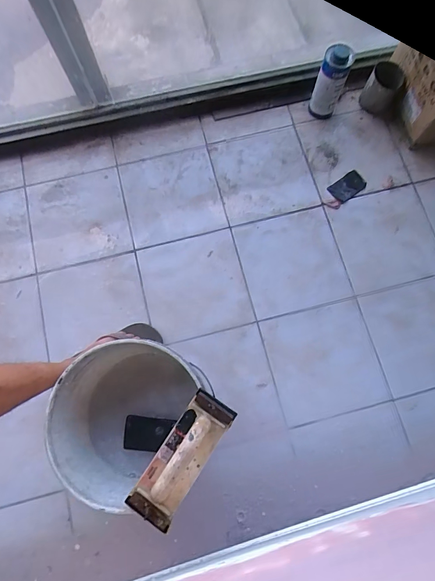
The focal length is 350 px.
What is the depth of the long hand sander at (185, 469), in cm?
59.4
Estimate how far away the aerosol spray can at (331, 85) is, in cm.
104.5
